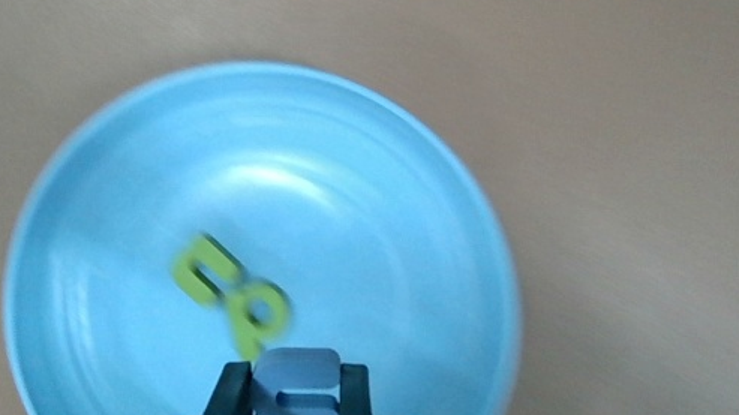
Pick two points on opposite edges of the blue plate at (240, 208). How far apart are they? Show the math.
True size ≈ 19.4 cm
Opposite edges: (7, 260), (510, 258)
Size in the image = √((510 − 7)² + (260 − 258)²) = 503 px
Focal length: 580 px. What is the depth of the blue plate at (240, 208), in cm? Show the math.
Distance from the camera = focal length × true size / size in the image = 580 × 19.4 / 503 = 22.4 cm
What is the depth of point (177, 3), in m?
0.240
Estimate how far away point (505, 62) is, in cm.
23.8
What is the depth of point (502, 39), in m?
0.237
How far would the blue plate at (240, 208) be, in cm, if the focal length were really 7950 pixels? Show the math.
Distance from the camera = focal length × true size / size in the image = 7950 × 19.4 / 503 = 306.6 cm
